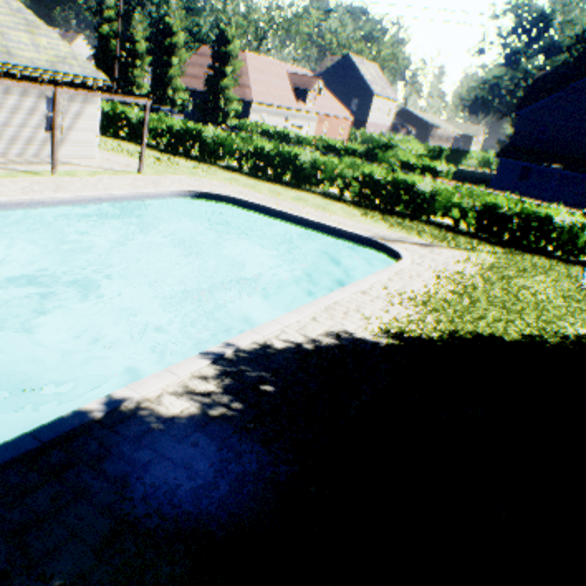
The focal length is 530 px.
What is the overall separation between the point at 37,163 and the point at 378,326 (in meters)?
16.9

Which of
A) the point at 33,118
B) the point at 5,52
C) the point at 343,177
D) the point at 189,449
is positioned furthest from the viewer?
the point at 343,177

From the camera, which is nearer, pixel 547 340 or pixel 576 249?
pixel 547 340

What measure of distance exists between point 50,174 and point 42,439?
1679cm

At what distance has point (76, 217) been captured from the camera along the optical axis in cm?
1783

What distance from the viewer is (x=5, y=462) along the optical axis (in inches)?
205

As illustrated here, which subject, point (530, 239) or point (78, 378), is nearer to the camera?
point (78, 378)

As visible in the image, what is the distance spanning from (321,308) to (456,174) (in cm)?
5788

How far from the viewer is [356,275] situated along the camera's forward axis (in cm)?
2140

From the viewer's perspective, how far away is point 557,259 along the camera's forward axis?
985 inches

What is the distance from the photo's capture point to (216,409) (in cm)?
725

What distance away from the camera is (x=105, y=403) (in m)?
6.67

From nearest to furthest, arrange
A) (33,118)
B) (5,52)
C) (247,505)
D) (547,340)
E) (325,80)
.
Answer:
(247,505) → (547,340) → (5,52) → (33,118) → (325,80)

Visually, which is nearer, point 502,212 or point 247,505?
point 247,505

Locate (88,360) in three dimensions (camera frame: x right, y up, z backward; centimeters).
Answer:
(-499, -163, -1227)

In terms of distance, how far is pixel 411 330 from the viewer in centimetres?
1208

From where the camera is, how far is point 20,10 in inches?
878

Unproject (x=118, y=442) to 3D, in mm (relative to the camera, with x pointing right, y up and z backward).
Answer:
(-2117, -1810, -6028)

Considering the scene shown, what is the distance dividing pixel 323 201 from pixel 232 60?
29.7 metres

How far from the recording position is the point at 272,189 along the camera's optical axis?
90.4 ft

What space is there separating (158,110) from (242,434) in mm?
46799

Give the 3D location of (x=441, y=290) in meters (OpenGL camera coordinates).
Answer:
(4.13, -0.02, -15.99)

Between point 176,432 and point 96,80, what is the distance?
2202 cm
